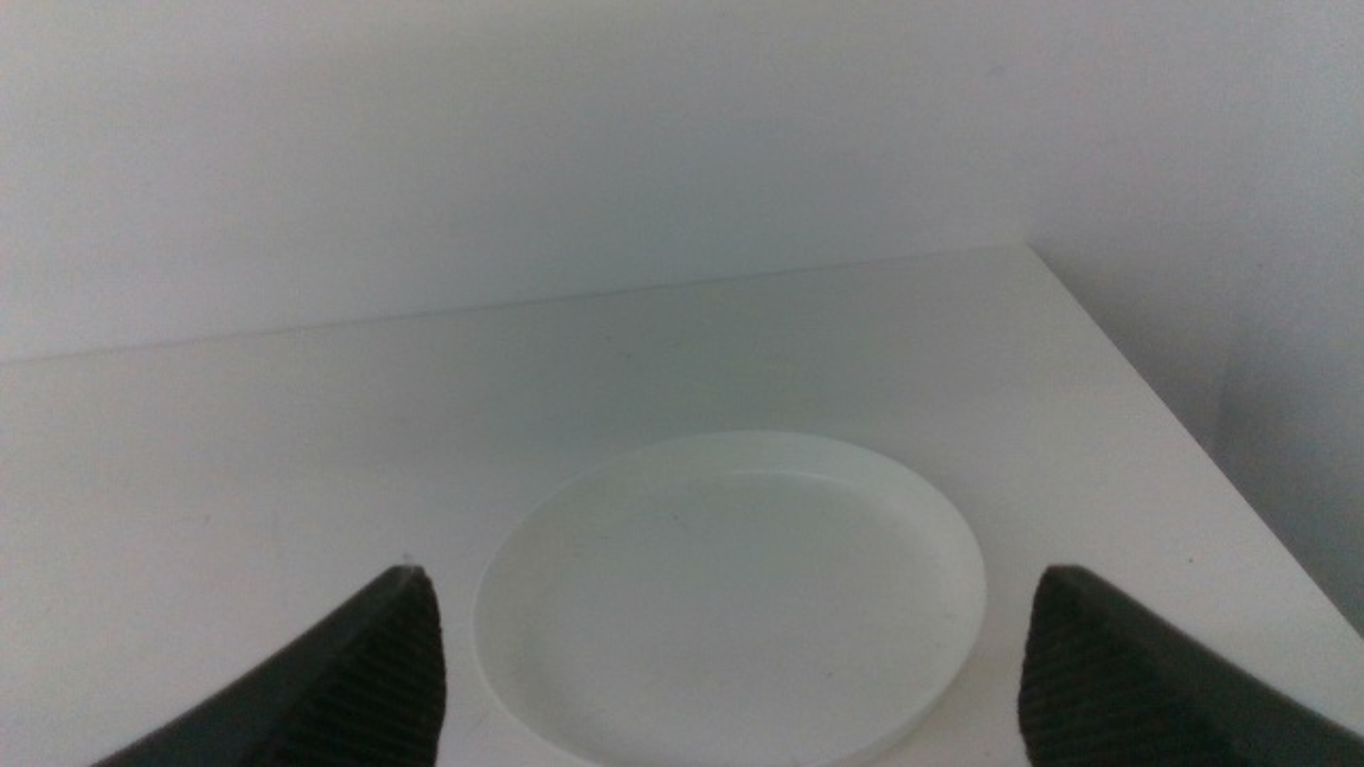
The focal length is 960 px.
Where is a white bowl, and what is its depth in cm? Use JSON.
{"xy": [732, 593], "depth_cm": 36.6}
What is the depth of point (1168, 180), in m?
0.613
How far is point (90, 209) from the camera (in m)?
0.624
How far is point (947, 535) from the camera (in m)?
0.362
